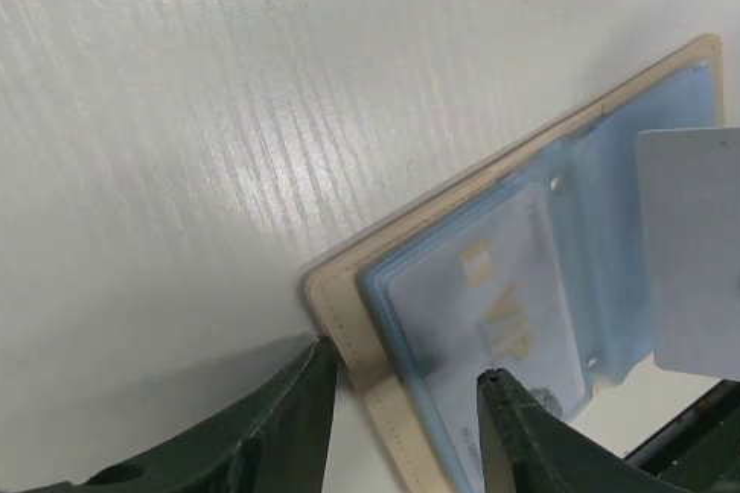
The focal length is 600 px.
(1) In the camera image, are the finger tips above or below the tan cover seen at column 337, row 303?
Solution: below
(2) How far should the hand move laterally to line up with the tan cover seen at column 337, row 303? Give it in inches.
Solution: 0.7 in to the left
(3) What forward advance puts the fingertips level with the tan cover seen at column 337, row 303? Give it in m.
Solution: about 0.014 m
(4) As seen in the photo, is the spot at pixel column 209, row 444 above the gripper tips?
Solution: no
